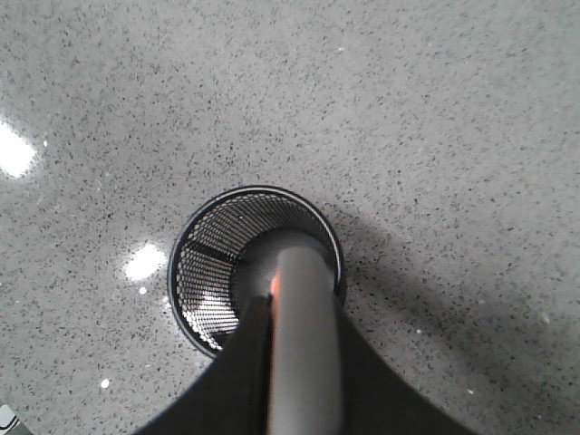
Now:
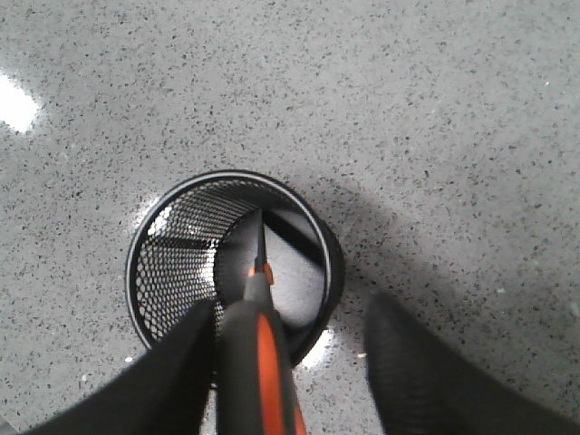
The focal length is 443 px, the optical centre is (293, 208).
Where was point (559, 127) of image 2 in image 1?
[525, 164]
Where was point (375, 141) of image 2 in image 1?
[372, 174]
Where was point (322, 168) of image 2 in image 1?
[326, 195]
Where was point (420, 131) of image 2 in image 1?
[409, 166]
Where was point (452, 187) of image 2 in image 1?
[438, 212]
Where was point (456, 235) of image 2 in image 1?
[442, 253]
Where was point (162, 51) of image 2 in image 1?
[190, 96]
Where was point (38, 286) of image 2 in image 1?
[66, 299]
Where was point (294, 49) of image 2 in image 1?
[303, 98]
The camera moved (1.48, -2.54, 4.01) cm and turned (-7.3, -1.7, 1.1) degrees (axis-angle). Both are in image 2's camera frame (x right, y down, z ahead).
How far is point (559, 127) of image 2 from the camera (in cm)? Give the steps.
In image 1: (525, 164)
Lens distortion: small
Without the rotation = (525, 164) rotated by (7.3, 1.7, -1.1) degrees = (546, 100)
Shift in y = 100 - 127 = -27 px
Pixels from centre = 100 - 208 = -108 px
Depth = (focal length * move down - pixels from centre * move ahead) / shift = (443 * (-2.54) - (-108) * 4.01) / (-27) = (-1125.22 - (-433.08)) / (-27) = -692.14 / (-27) = 25.6 cm
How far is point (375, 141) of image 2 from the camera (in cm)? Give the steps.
In image 1: (372, 174)
Lens distortion: small
Without the rotation = (372, 174) rotated by (7.3, 1.7, -1.1) degrees = (386, 114)
Shift in y = 114 - 141 = -27 px
Pixels from centre = 114 - 208 = -94 px
Depth = (focal length * move down - pixels from centre * move ahead) / shift = (443 * (-2.54) - (-94) * 4.01) / (-27) = (-1125.22 - (-376.94)) / (-27) = -748.28 / (-27) = 27.7 cm
